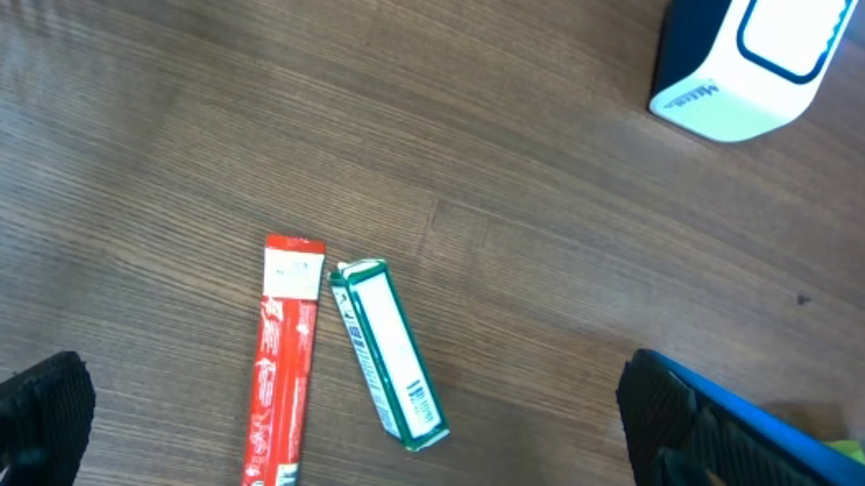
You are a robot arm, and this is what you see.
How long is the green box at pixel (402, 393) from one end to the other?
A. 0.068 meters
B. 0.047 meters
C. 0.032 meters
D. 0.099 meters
D
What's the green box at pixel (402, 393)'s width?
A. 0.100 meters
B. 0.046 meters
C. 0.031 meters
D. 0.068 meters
C
